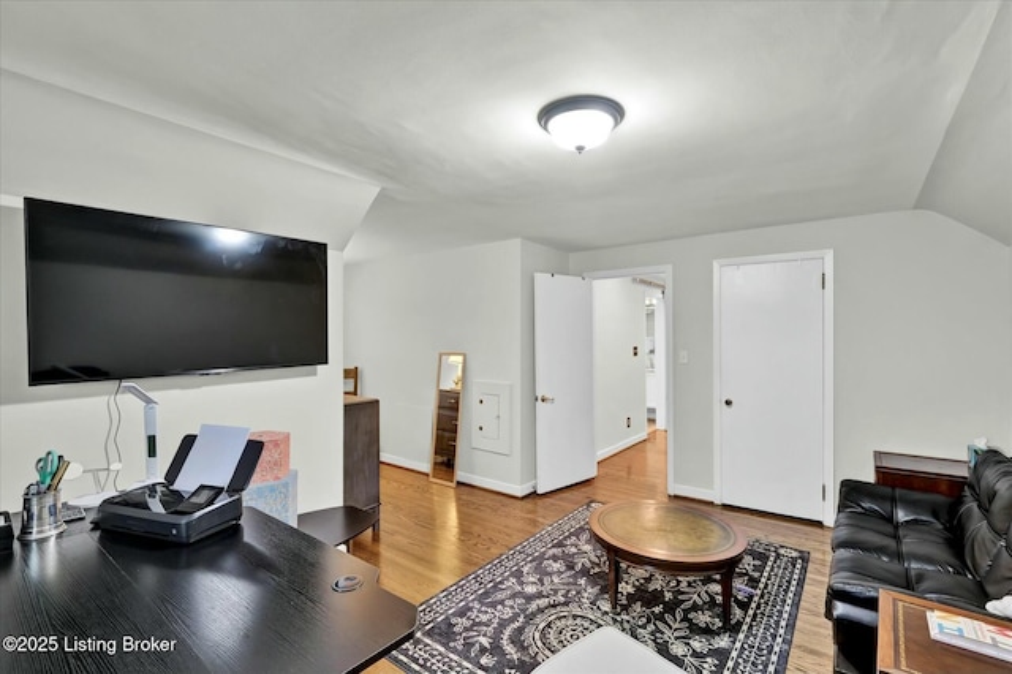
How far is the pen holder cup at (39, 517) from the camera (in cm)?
123.9
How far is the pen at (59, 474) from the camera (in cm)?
130.6
